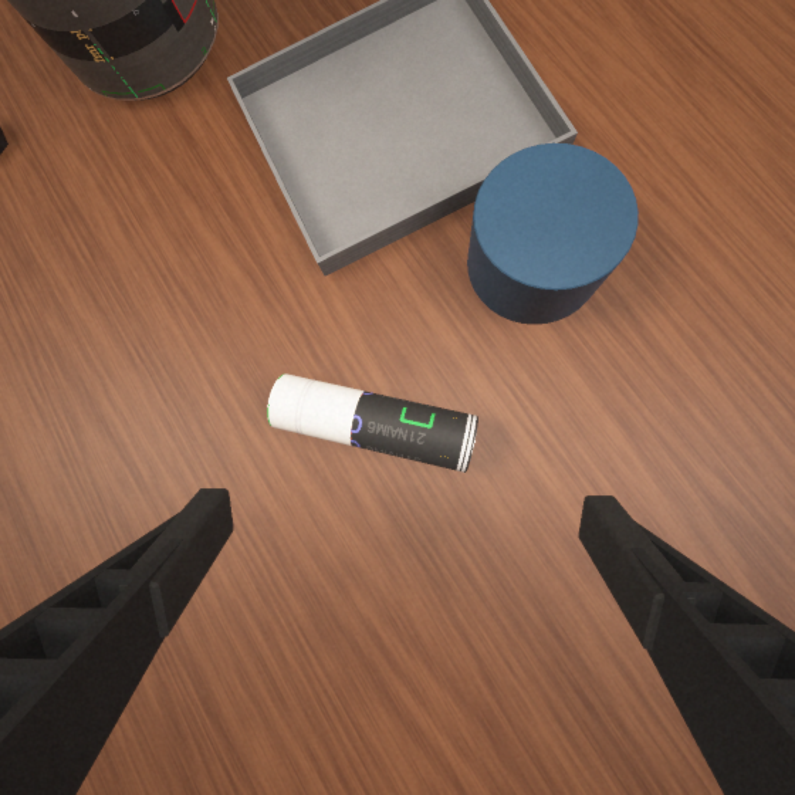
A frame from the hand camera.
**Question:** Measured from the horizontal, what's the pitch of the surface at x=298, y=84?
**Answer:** roughly 0°

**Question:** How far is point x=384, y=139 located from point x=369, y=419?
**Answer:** roughly 11.1 cm

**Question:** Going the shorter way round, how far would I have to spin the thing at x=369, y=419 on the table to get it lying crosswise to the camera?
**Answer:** roughly 13°

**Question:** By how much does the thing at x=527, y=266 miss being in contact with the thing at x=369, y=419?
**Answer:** roughly 3.7 cm

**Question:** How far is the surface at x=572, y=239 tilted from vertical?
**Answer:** roughly 90°

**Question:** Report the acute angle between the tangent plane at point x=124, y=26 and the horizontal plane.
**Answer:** roughly 90°

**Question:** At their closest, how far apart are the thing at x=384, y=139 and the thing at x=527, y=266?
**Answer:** roughly 0.8 cm

